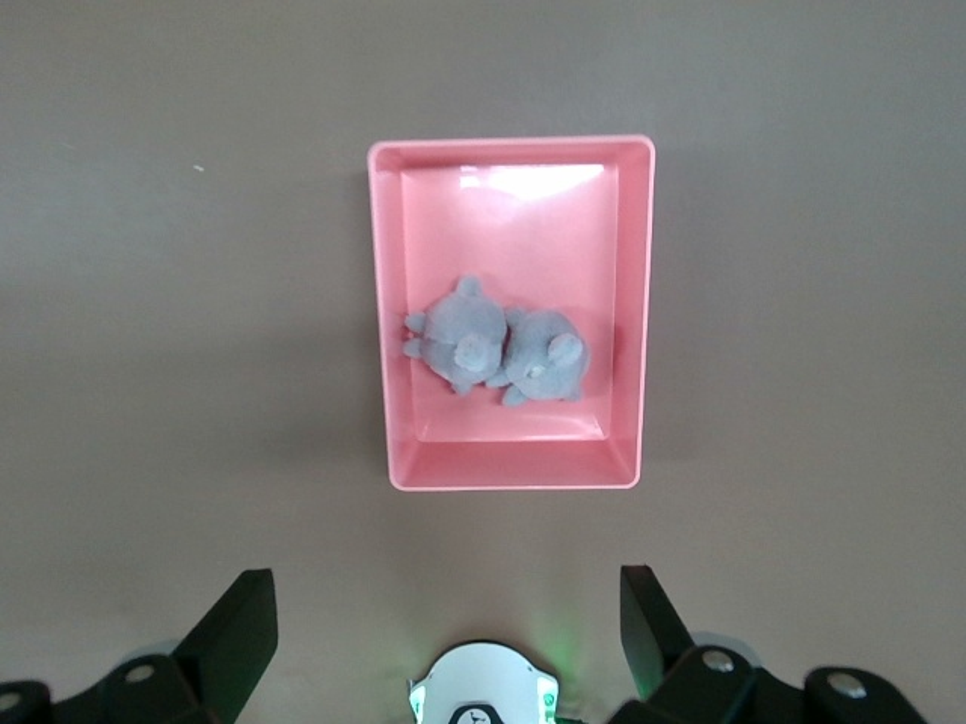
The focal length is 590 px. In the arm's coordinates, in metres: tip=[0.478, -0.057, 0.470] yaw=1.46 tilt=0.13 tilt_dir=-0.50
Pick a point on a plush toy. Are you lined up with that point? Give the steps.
Plush toy: at (461, 331)
Spot straight below the gripper: (492, 324)
Gap right in the image: about -0.029 m
Gap up in the image: about -0.004 m
Image right, in the arm's axes = (cos(yaw), sin(yaw)) = (cos(1.46), sin(1.46)) = (0.111, 0.994)
Image up, in the arm's axes = (-sin(yaw), cos(yaw)) = (-0.994, 0.111)
Move = gap right * image right + gap up * image up = -0.029 * (0.111, 0.994) + (-0.004) * (-0.994, 0.111) = (0.001, -0.029) m
New position = tip + move = (0.478, -0.057) + (0.001, -0.029) = (0.479, -0.086) m
Length of the move = sqrt(0.001^2 + (-0.029)^2) = 0.029 m
Lined up (within 0.02 m)? 0.029 >= 0.02, so no
